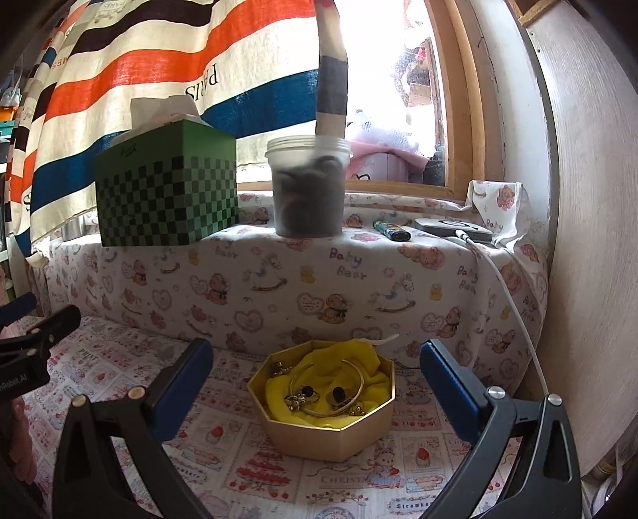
gold octagonal jewelry box pixel ... column 331, row 433
the surface at column 194, row 150 distance from the surface at column 152, row 133 ... 5.6 cm
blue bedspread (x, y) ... can't see any blue bedspread
distance from camera to the surface at column 443, row 325 ... 23.3 cm
